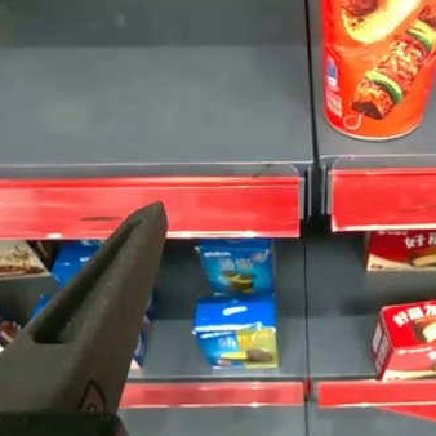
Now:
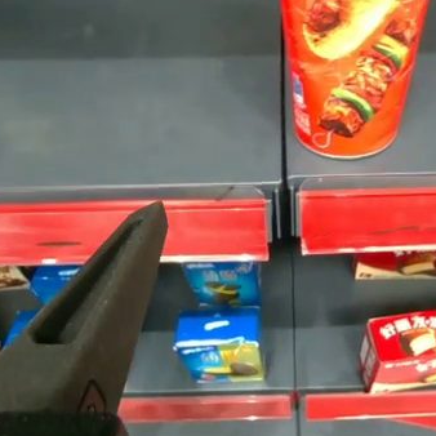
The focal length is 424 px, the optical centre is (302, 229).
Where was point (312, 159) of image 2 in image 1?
[342, 140]
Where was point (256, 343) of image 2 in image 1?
[273, 329]
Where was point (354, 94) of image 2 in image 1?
[386, 77]
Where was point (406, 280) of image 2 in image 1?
[417, 272]
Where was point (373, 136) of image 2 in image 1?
[401, 118]
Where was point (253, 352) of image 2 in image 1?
[270, 338]
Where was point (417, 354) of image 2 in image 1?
[429, 341]
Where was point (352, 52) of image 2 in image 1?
[387, 36]
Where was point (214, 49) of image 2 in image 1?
[243, 39]
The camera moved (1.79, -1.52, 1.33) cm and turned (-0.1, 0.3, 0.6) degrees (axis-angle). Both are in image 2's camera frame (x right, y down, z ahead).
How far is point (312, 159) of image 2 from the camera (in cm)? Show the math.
Match in image 1: (342, 140)
Lens distortion: small
Without the rotation = (342, 140) rotated by (0.1, -0.3, -0.6) degrees = (339, 139)
Shift in x = 339 - 312 = 27 px
Pixels from centre = 339 - 302 = 37 px
Depth = (focal length * move right - pixels from centre * move ahead) / shift = (424 * 1.79 - 37 * 1.33) / 27 = (758.96 - 49.21) / 27 = 709.75 / 27 = 26.3 cm
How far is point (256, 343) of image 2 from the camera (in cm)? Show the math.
Match in image 1: (273, 329)
Lens distortion: small
Without the rotation = (273, 329) rotated by (0.1, -0.3, -0.6) degrees = (272, 329)
Shift in x = 272 - 256 = 16 px
Pixels from centre = 272 - 302 = -30 px
Depth = (focal length * move right - pixels from centre * move ahead) / shift = (424 * 1.79 - (-30) * 1.33) / 16 = (758.96 - (-39.9)) / 16 = 798.86 / 16 = 49.9 cm
